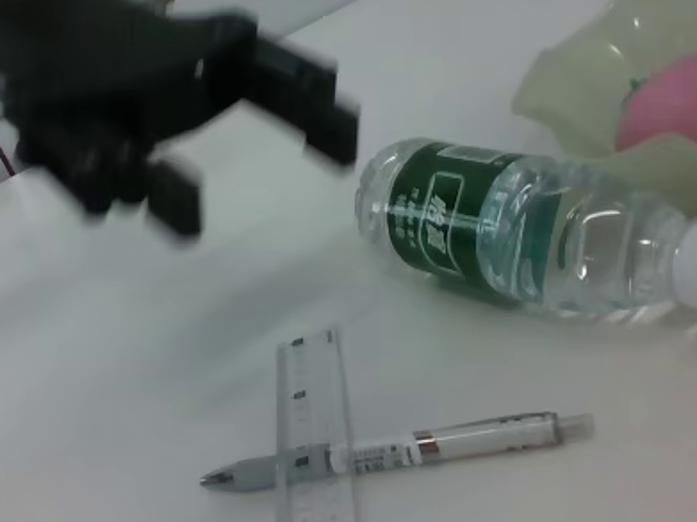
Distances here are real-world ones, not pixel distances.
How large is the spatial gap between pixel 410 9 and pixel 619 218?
489 millimetres

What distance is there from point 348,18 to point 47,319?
0.408 m

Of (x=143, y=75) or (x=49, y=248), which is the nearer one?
(x=143, y=75)

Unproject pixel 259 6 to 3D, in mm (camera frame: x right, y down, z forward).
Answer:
(-74, -213, 890)

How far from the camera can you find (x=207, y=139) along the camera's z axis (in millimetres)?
764

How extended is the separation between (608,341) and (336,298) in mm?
142

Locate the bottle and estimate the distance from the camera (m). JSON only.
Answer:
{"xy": [533, 236], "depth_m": 0.425}

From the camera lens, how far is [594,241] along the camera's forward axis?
0.414 m

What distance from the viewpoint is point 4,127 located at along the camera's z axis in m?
0.832

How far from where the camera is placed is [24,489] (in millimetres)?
474

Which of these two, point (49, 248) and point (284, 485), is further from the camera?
point (49, 248)

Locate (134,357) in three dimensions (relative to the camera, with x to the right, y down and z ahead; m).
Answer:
(-0.107, 0.048, 0.538)

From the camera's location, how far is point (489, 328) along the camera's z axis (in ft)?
1.515

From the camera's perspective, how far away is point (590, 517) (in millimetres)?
358

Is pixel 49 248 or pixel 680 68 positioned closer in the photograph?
pixel 680 68

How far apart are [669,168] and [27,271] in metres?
0.411

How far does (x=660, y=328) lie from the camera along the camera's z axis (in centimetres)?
42.7

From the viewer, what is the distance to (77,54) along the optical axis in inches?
14.28
